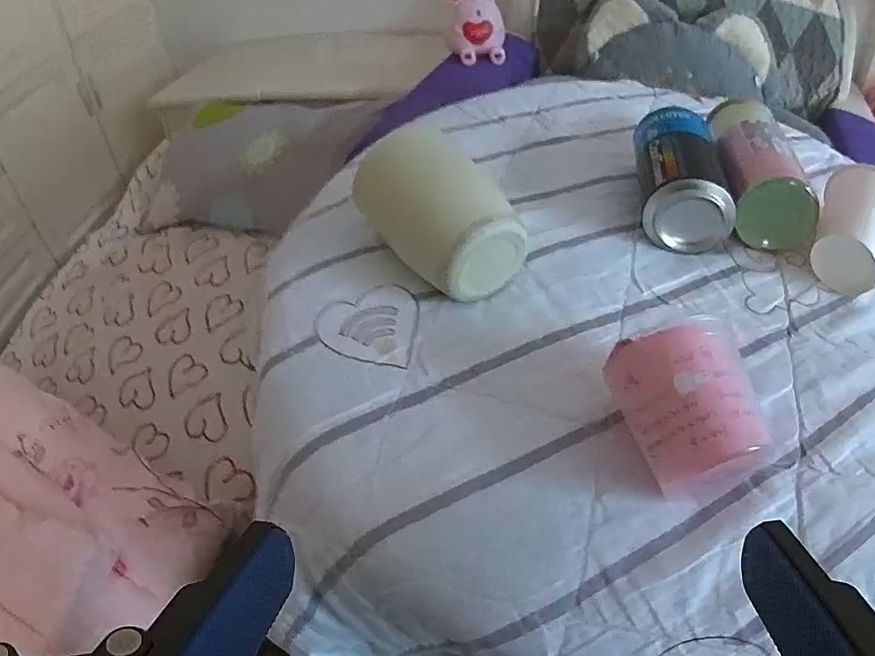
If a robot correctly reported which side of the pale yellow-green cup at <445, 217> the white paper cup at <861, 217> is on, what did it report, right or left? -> right
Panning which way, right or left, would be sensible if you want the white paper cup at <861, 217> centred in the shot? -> right
